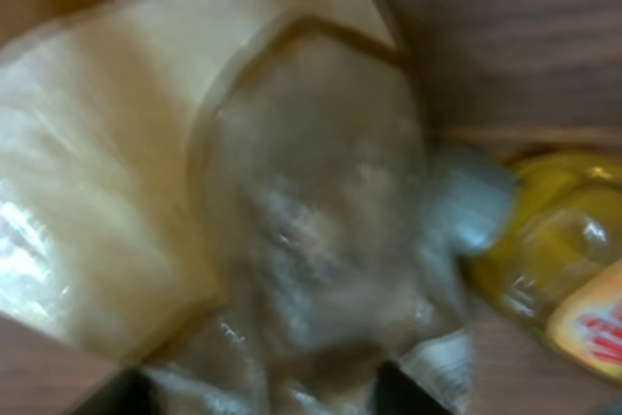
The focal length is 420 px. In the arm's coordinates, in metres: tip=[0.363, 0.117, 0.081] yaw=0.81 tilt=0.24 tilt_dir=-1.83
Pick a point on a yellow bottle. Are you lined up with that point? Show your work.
Yellow bottle: at (580, 272)
Going straight down, the gripper lands at: (321, 205)
Gap right in the picture ≈ 0.076 m
Gap up in the picture ≈ 0.010 m (measured in the arm's xy plane; from this camera angle, the point appears below the landing spot)
Picture right, in the arm's axes = (cos(yaw), sin(yaw)) = (cos(0.81), sin(0.81)) = (0.689, 0.724)
Picture up, in the arm's axes = (-sin(yaw), cos(yaw)) = (-0.724, 0.689)
Move = gap right × picture right + gap up × picture up = 0.076 × (0.689, 0.724) + 0.010 × (-0.724, 0.689) = (0.045, 0.062) m
Goal = tip + move = (0.363, 0.117) + (0.045, 0.062) = (0.408, 0.179) m
Length of the move = √(0.045² + 0.062²) = 0.077 m
Lined up (within 0.02 m)? 0.077 ≥ 0.02, so no
